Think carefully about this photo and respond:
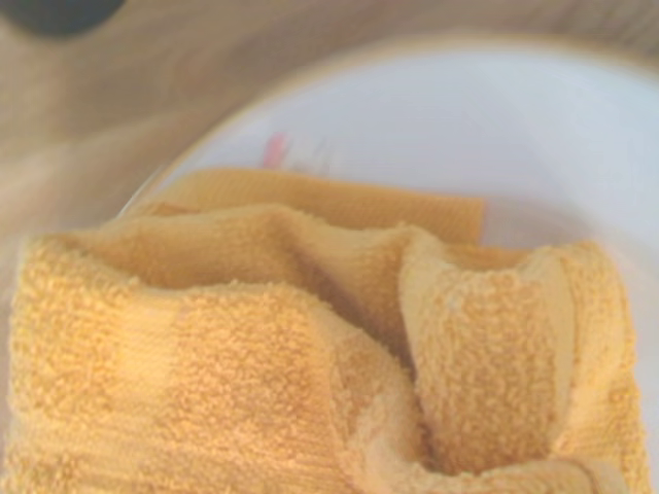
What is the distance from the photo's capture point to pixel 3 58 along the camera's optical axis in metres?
0.23

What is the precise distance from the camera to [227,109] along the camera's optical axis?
210 mm

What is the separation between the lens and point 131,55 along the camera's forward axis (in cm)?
21.9

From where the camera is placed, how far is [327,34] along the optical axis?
0.21m

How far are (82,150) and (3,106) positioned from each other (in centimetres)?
3.9

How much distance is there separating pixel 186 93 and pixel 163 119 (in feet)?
0.04

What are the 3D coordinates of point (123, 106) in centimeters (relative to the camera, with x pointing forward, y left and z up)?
(21.8, 7.5, 5.1)

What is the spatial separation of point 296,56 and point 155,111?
0.05 metres

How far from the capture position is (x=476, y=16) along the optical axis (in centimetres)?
19.8

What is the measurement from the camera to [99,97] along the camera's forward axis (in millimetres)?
220

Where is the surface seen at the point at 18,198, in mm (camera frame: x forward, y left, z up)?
(221, 113, 19)

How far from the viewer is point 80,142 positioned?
219mm

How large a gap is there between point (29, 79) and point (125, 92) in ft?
0.13

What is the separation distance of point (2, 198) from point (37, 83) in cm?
4.3

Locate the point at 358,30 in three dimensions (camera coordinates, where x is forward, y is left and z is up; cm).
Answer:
(20.5, -0.7, 7.3)

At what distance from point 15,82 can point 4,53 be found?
12 mm

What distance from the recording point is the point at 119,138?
216mm

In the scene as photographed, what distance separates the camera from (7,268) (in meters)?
0.22
